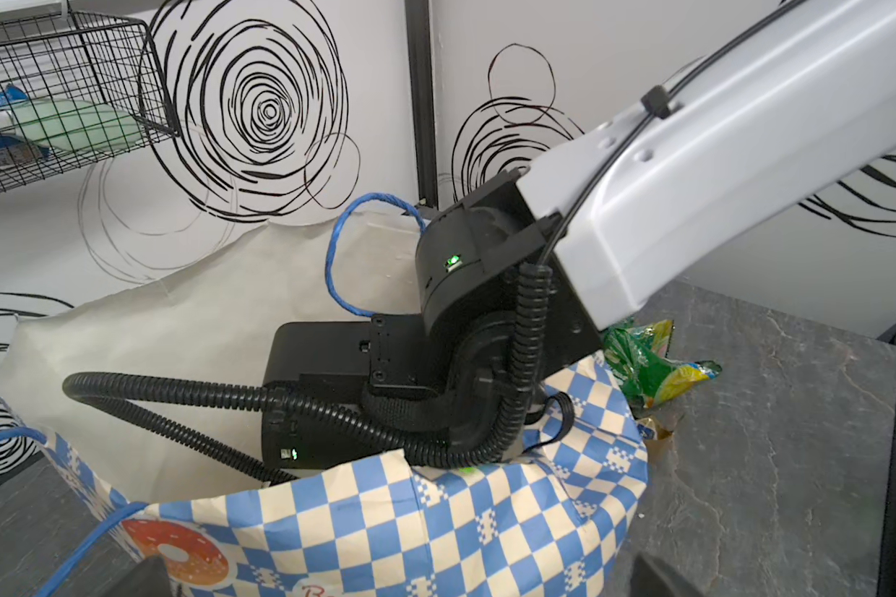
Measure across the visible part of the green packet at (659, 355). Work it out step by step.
Real span ≈ 7.7 cm
Edges: (644, 325), (678, 394)
Apparent span = √((678 − 644)² + (394 − 325)²) = 77 px
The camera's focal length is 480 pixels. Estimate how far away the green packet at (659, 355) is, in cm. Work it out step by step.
Depth = focal length × real span / apparent span = 480 × 7.7 / 77 = 48.0 cm
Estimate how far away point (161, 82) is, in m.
0.578
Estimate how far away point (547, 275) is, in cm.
17.6
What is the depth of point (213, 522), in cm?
16.6
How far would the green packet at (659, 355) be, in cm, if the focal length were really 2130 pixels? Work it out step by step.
Depth = focal length × real span / apparent span = 2130 × 7.7 / 77 = 213.0 cm
